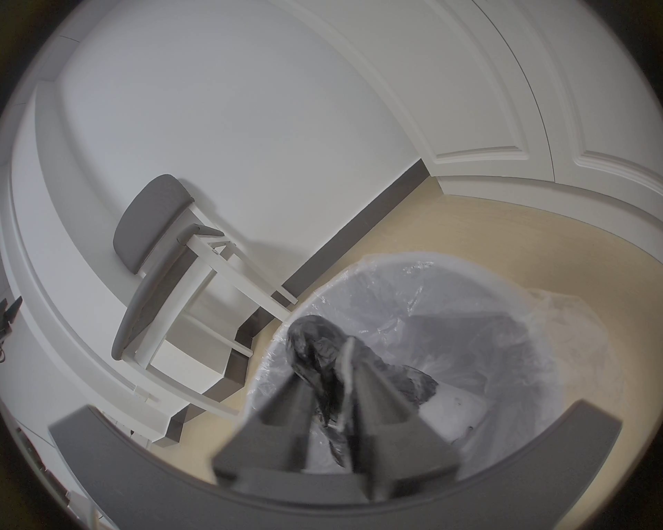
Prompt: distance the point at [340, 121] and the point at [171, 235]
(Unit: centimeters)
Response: Roughly 82.8 cm

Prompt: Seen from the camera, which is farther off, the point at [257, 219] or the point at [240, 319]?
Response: The point at [240, 319]

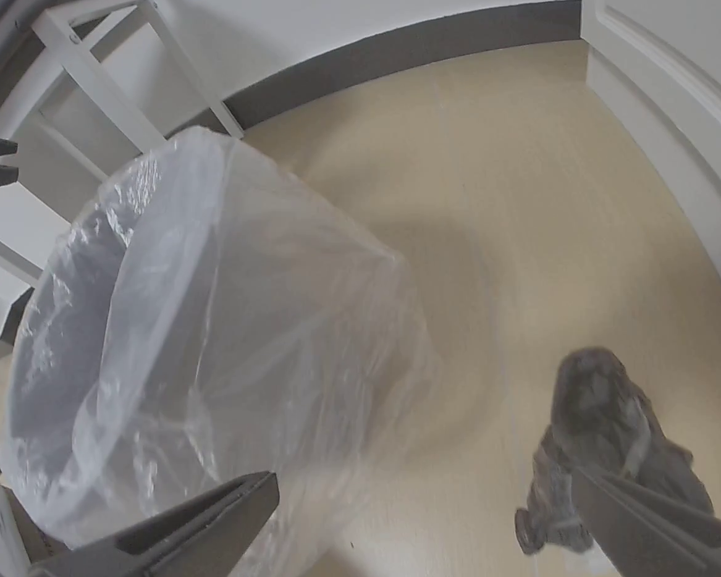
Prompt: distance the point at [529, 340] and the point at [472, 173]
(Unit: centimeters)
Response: Roughly 24.7 cm

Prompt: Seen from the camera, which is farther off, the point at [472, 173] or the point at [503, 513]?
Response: The point at [472, 173]

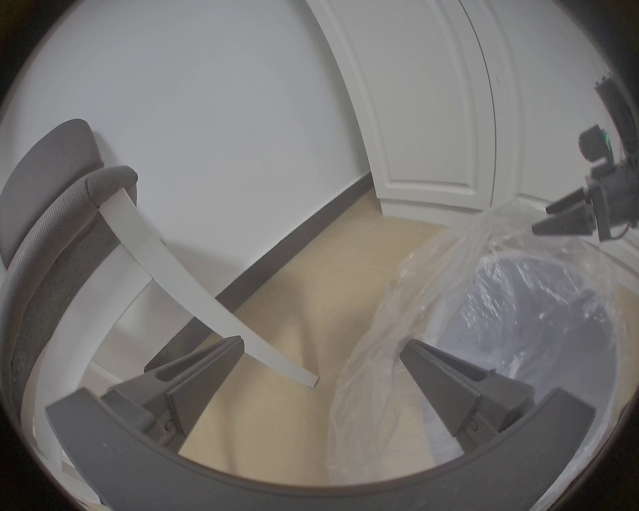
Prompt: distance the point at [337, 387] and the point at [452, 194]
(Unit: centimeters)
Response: Roughly 59.2 cm

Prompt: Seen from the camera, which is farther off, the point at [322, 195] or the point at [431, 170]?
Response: The point at [322, 195]

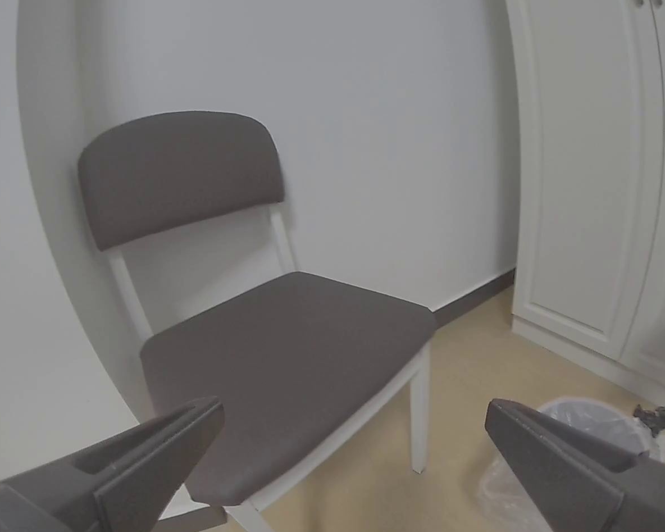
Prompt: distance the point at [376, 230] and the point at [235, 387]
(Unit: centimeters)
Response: Roughly 60.5 cm

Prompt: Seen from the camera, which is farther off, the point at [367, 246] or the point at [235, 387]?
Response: The point at [367, 246]

